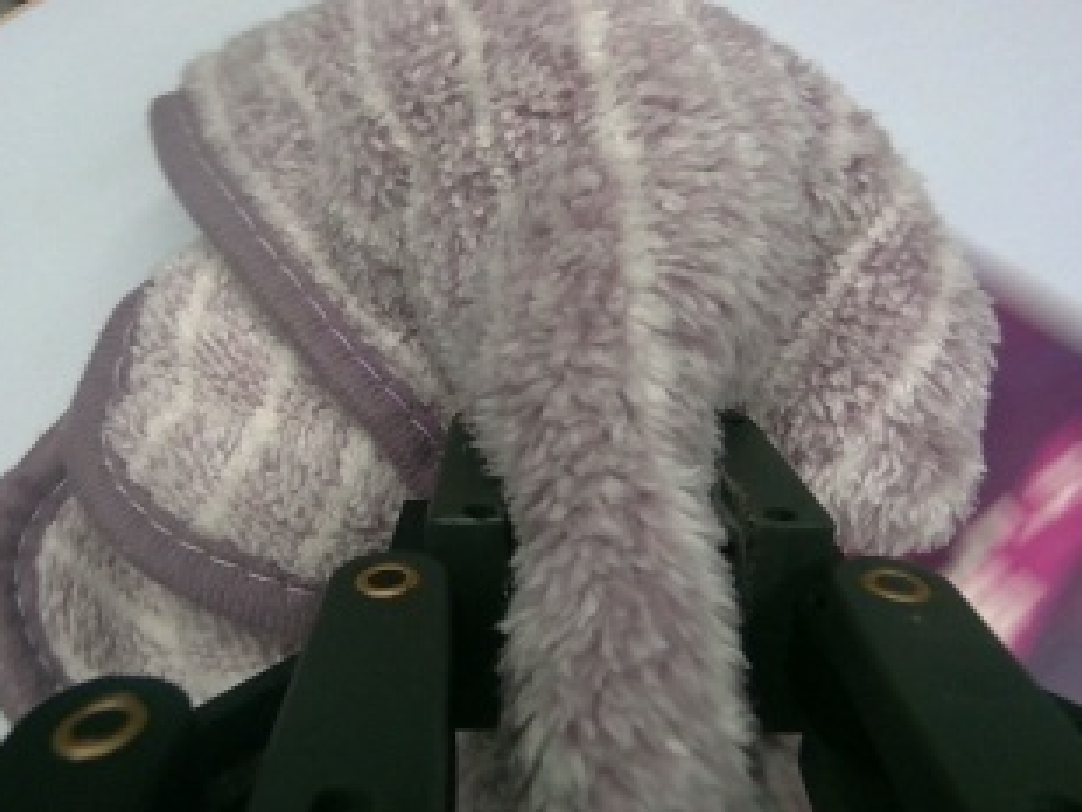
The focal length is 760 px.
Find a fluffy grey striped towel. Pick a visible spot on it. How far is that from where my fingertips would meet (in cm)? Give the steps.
Where the fingertips would meet: at (587, 470), depth ≈ 11.4 cm
Fluffy grey striped towel: at (569, 229), depth ≈ 8.9 cm
Forward = object depth - fingertip depth = 8.9 - 11.4 = -2.5 cm
Right of the fingertips ≈ -0.4 cm
Down from the fingertips ≈ -3.0 cm
Distance = sqrt(forward^2 + right^2 + down^2) = sqrt((-2.5)^2 + (-0.4)^2 + (-3.0)^2) = 3.9 cm
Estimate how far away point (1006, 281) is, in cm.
13.9
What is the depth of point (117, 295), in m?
0.159
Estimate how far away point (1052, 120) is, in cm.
15.5
